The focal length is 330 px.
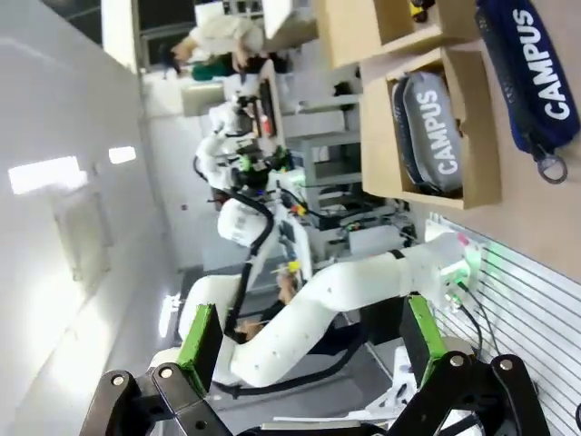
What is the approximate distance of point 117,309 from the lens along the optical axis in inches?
114.27

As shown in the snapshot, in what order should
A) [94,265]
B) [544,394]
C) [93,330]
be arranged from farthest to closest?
1. [94,265]
2. [93,330]
3. [544,394]

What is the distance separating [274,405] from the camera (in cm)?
320.1

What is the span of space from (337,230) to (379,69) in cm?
181.3

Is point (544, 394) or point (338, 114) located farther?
point (338, 114)

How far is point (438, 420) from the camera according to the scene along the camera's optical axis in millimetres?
73

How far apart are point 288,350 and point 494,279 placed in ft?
1.64

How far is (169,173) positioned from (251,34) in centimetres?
410.4

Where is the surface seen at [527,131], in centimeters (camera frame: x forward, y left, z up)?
(29.8, -26.9, 10.6)

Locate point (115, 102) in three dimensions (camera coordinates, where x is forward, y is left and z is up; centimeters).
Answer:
(386.9, 237.9, 165.9)

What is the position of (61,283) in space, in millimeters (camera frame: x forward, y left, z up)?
(1967, 1654, -429)

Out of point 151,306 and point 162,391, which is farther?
point 151,306

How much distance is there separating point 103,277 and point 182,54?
6.847ft

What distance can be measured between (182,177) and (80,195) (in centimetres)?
325.8

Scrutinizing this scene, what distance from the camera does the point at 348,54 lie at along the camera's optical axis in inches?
25.28

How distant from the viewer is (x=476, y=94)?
0.41 metres

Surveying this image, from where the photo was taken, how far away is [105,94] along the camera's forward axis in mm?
3483

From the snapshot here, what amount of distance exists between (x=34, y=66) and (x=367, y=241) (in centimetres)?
294.3

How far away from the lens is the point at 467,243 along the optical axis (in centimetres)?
74.0

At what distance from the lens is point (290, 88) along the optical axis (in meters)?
4.66

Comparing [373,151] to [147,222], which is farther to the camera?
[147,222]

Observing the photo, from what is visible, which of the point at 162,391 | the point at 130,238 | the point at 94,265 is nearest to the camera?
the point at 162,391

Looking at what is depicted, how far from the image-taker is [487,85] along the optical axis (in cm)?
41.9
